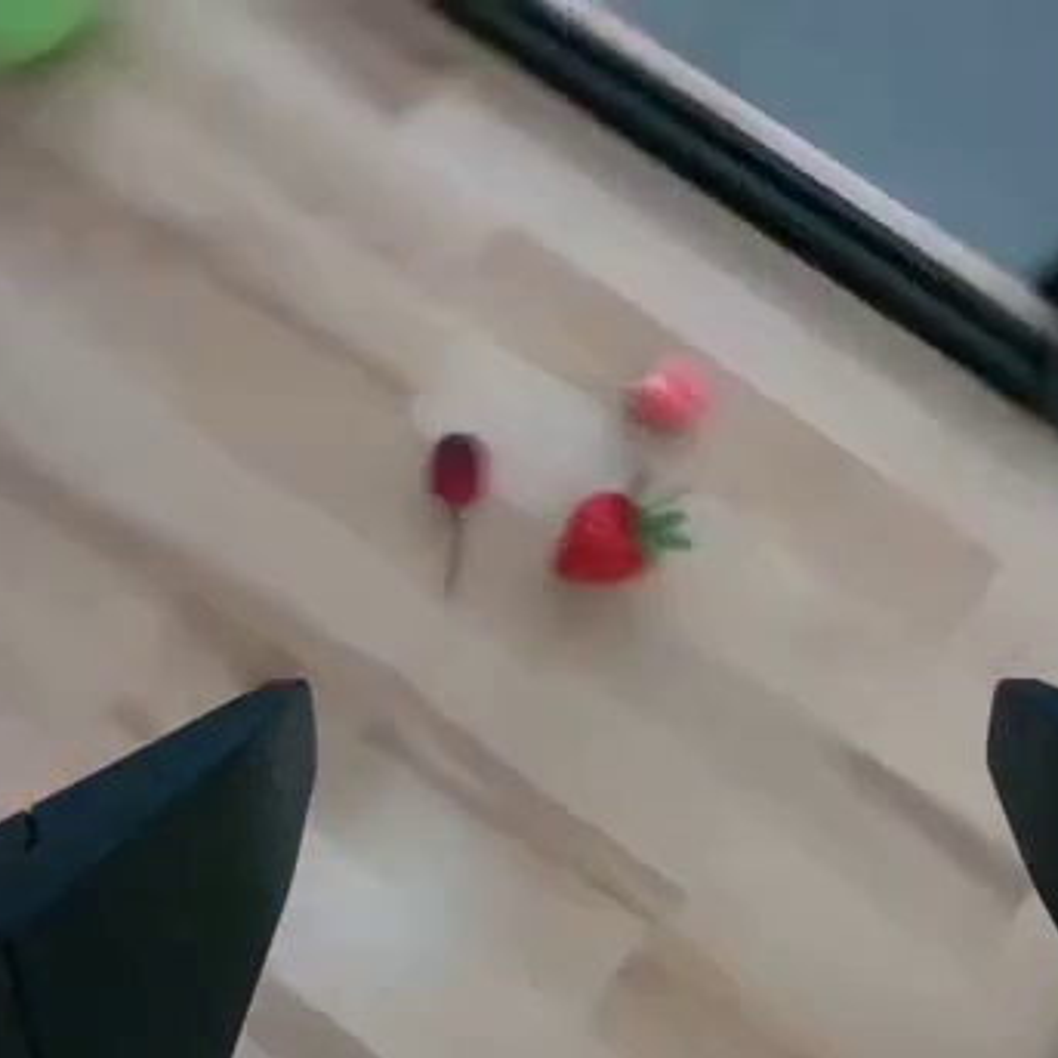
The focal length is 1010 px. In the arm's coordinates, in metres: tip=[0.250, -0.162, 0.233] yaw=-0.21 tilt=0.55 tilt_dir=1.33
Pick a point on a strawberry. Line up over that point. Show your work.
Strawberry: at (606, 538)
Spot straight below the gripper: (608, 741)
Gap right in the picture ≈ -0.002 m
Gap up in the picture ≈ 0.066 m
Picture right, in the arm's axes = (cos(yaw), sin(yaw)) = (cos(-0.21), sin(-0.21)) = (0.978, -0.208)
Picture up, in the arm's axes = (-sin(yaw), cos(yaw)) = (0.208, 0.978)
Move = gap right * picture right + gap up * picture up = -0.002 * (0.978, -0.208) + 0.066 * (0.208, 0.978) = (0.012, 0.065) m
Target = tip + move = (0.250, -0.162) + (0.012, 0.065) = (0.262, -0.097) m
Distance to move = sqrt(0.012^2 + 0.065^2) = 0.066 m
Already lined up (within 0.02 m)? 0.066 >= 0.02, so no
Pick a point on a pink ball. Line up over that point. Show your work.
Pink ball: at (667, 393)
Spot straight below the gripper: (608, 741)
Gap right in the picture ≈ 0.020 m
Gap up in the picture ≈ 0.118 m
Picture right, in the arm's axes = (cos(yaw), sin(yaw)) = (cos(-0.21), sin(-0.21)) = (0.978, -0.208)
Picture up, in the arm's axes = (-sin(yaw), cos(yaw)) = (0.208, 0.978)
Move = gap right * picture right + gap up * picture up = 0.020 * (0.978, -0.208) + 0.118 * (0.208, 0.978) = (0.044, 0.111) m
Target = tip + move = (0.250, -0.162) + (0.044, 0.111) = (0.294, -0.051) m
Distance to move = sqrt(0.044^2 + 0.111^2) = 0.119 m
Already lined up (within 0.02 m)? 0.119 >= 0.02, so no
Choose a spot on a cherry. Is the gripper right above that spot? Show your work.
Cherry: at (454, 473)
Spot straight below the gripper: (608, 741)
Gap right in the picture ≈ -0.053 m
Gap up in the picture ≈ 0.090 m
Picture right, in the arm's axes = (cos(yaw), sin(yaw)) = (cos(-0.21), sin(-0.21)) = (0.978, -0.208)
Picture up, in the arm's axes = (-sin(yaw), cos(yaw)) = (0.208, 0.978)
Move = gap right * picture right + gap up * picture up = -0.053 * (0.978, -0.208) + 0.090 * (0.208, 0.978) = (-0.033, 0.099) m
Target = tip + move = (0.250, -0.162) + (-0.033, 0.099) = (0.217, -0.063) m
Distance to move = sqrt((-0.033)^2 + 0.099^2) = 0.104 m
Lined up (within 0.02 m)? 0.104 >= 0.02, so no
